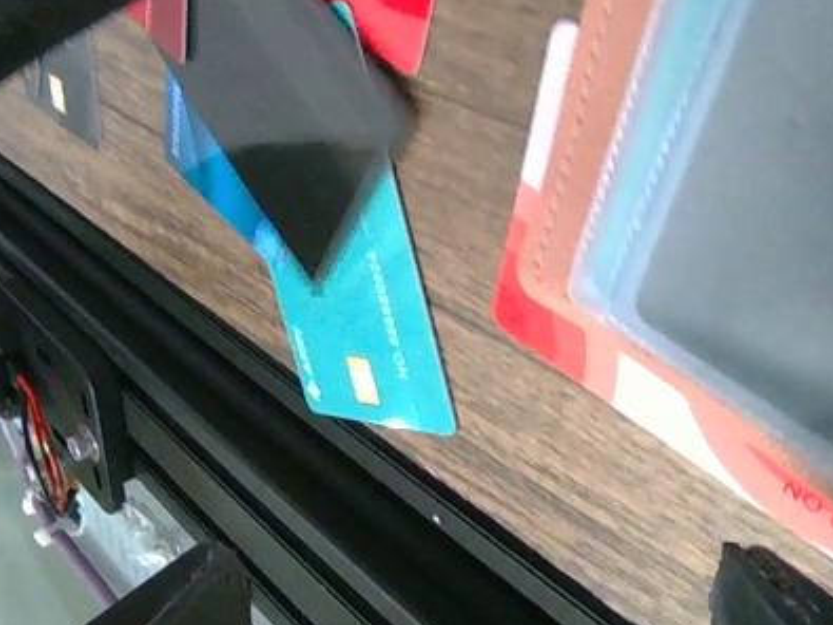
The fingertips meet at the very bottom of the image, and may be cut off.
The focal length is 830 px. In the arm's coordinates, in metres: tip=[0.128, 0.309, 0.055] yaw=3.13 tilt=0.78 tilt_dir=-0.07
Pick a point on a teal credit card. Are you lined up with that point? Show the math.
Teal credit card: at (361, 330)
Where the gripper would land if lowered straight down: (690, 443)
Error right in the picture ≈ -0.078 m
Error up in the picture ≈ -0.006 m (measured in the arm's xy plane; from this camera angle, the point appears above the landing spot)
Picture right, in the arm's axes = (cos(yaw), sin(yaw)) = (cos(3.13), sin(3.13)) = (-1.000, 0.012)
Picture up, in the arm's axes = (-sin(yaw), cos(yaw)) = (-0.012, -1.000)
Move = error right × picture right + error up × picture up = -0.078 × (-1.000, 0.012) + (-0.006) × (-0.012, -1.000) = (0.078, 0.005) m
New position = tip + move = (0.128, 0.309) + (0.078, 0.005) = (0.206, 0.314) m
Distance to move = √(0.078² + 0.005²) = 0.078 m
Lined up (within 0.02 m)? 0.078 ≥ 0.02, so no
